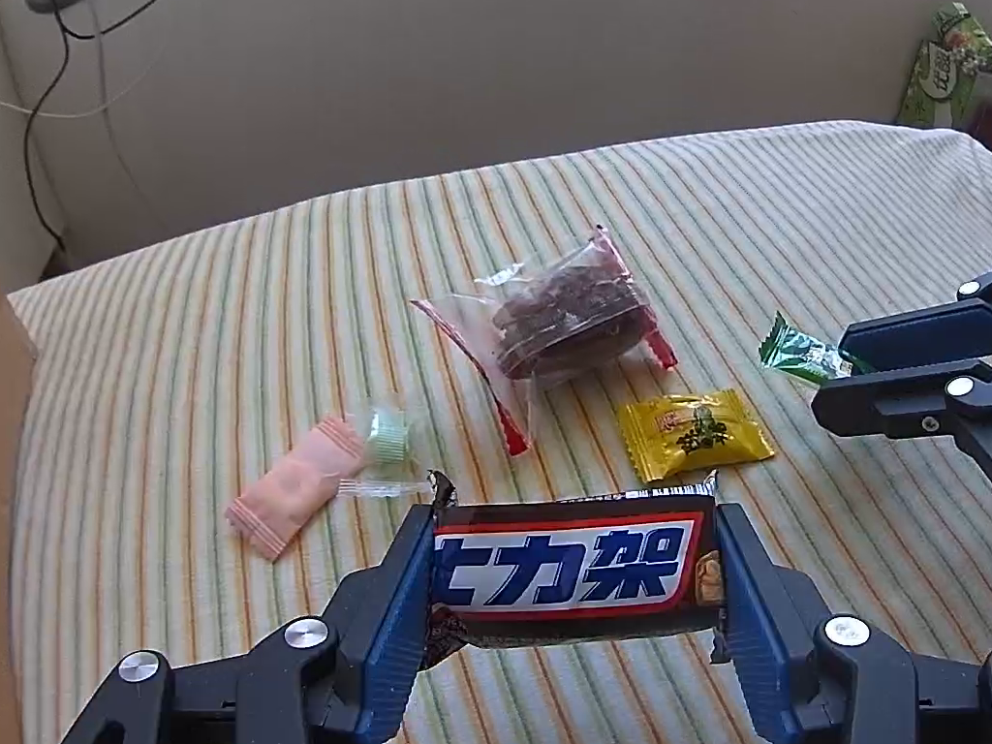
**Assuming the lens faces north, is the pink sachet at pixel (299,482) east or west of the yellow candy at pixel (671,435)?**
west

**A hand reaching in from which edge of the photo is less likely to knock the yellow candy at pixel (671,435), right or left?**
left

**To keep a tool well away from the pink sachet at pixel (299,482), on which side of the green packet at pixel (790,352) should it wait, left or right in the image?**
right

